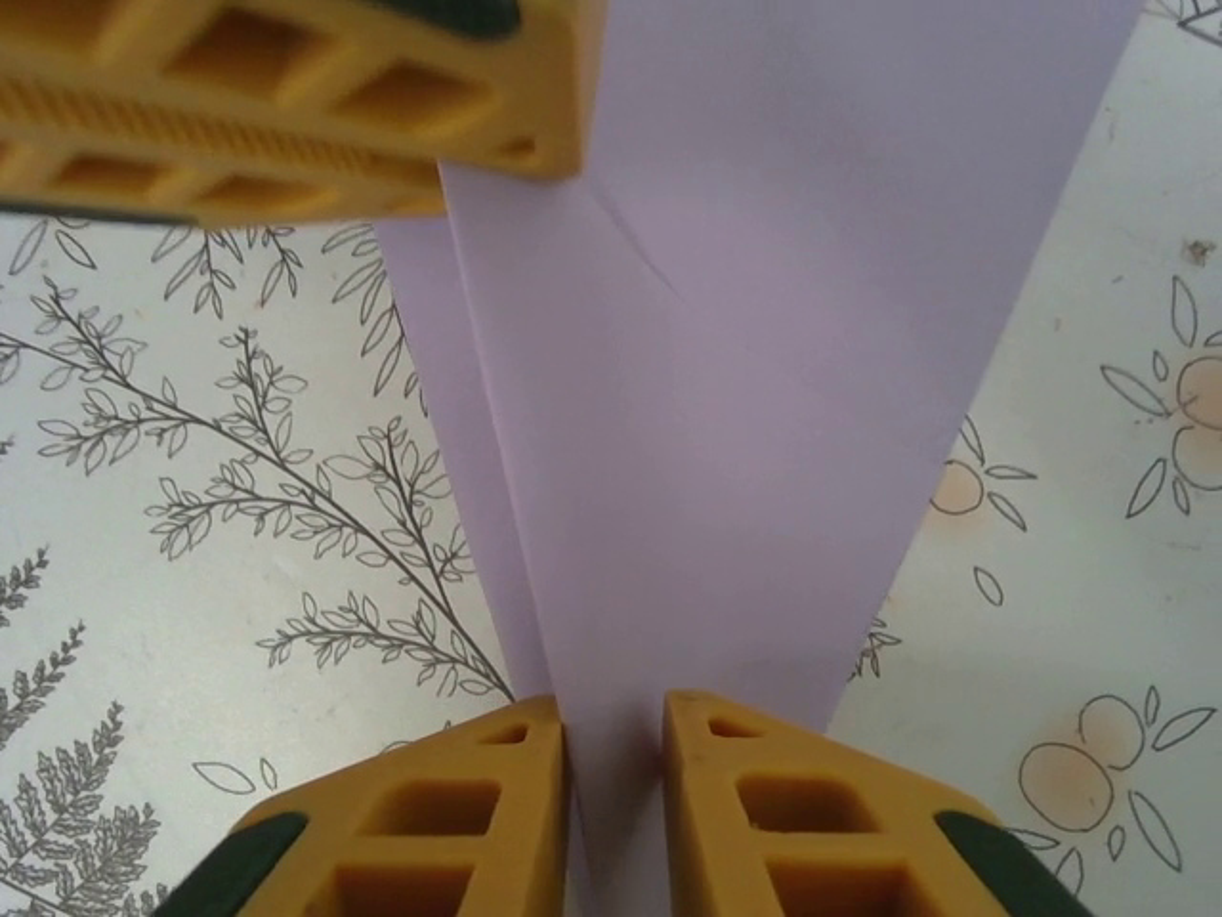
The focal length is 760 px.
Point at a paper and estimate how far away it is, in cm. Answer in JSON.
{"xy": [736, 329], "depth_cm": 10.7}
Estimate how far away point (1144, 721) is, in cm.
10.3
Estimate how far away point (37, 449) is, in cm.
11.3
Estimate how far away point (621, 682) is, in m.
0.10
